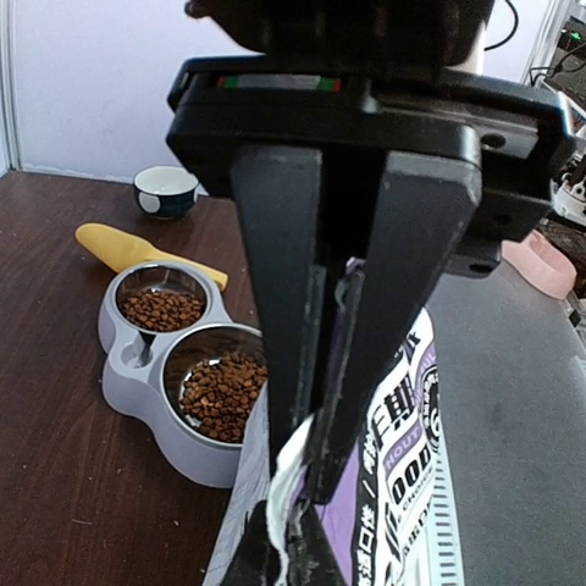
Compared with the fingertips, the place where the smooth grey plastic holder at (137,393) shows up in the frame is higher.
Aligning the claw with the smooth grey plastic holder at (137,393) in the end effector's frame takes 145 millimeters left and 152 millimeters down.
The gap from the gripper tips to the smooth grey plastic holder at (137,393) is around 328 millimeters.
